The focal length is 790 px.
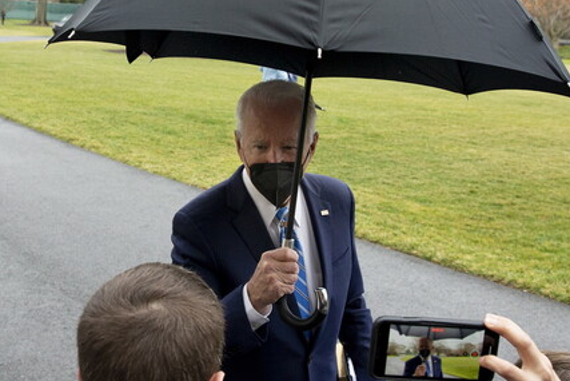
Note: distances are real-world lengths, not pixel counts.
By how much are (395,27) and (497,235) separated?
641 cm

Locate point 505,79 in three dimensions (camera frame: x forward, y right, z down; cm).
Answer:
(306, 85, -43)

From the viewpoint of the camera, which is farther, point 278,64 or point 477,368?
point 278,64

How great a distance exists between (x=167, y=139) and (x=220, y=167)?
2.51 meters

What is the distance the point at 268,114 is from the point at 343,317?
0.84 metres

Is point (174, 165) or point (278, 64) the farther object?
point (174, 165)

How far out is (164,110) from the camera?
17.5 metres

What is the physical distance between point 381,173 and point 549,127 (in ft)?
26.2

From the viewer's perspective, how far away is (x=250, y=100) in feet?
8.25

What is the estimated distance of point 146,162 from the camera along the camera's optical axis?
11.2 m

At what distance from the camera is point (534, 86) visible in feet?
9.36

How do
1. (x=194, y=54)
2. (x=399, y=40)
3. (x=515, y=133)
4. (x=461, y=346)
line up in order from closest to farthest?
(x=461, y=346), (x=399, y=40), (x=194, y=54), (x=515, y=133)

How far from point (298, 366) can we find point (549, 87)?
1288 millimetres

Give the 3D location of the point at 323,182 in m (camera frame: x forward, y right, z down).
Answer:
(2.77, 0.14, -0.03)

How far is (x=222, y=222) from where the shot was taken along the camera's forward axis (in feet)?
8.09

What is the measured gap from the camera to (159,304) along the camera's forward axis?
1.65 metres

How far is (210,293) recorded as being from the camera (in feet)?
5.91

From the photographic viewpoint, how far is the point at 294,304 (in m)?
2.51

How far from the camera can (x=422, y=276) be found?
6.76 metres

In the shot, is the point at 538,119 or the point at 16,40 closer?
the point at 538,119

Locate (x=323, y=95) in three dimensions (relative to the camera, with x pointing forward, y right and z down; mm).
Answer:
(22214, 1093, -2676)

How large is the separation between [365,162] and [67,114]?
6735 millimetres

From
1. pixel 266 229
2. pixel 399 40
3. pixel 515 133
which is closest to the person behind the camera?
pixel 399 40
